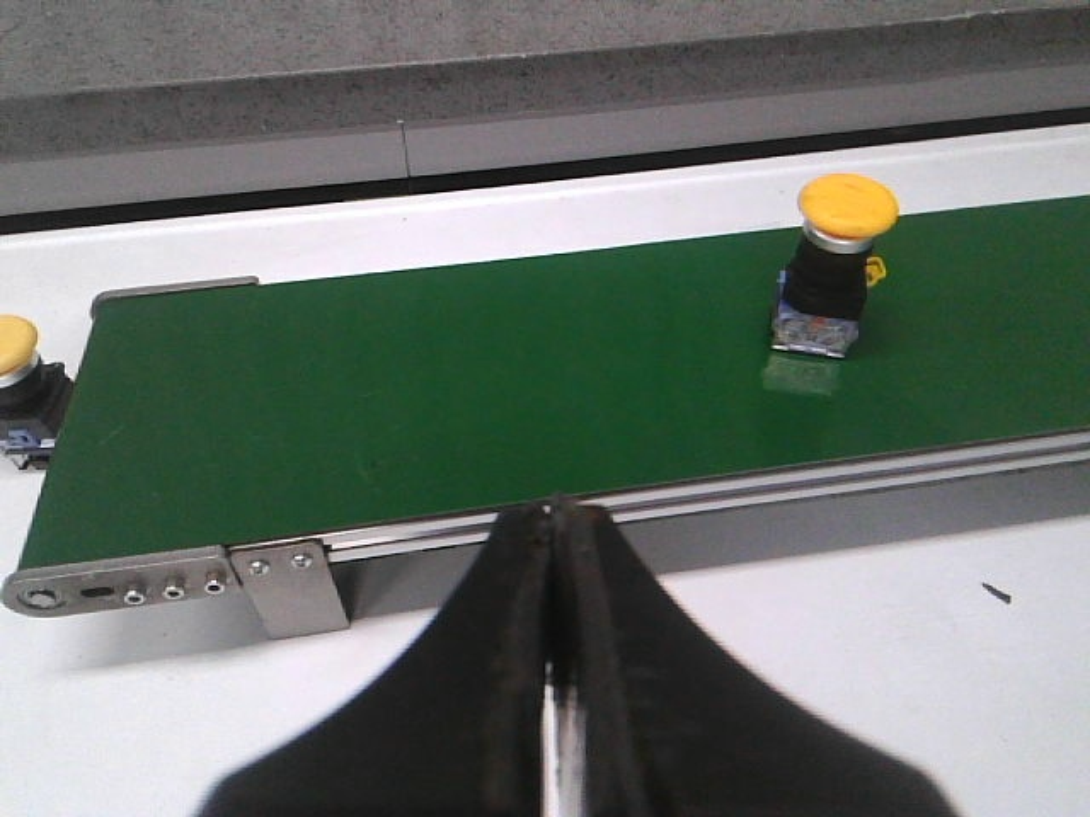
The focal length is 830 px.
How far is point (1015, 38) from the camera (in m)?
0.558
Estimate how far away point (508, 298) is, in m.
0.402
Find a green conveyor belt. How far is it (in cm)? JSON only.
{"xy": [281, 409], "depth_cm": 35.6}
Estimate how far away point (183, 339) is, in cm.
38.5
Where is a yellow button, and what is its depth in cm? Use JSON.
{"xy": [845, 205], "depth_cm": 34.0}
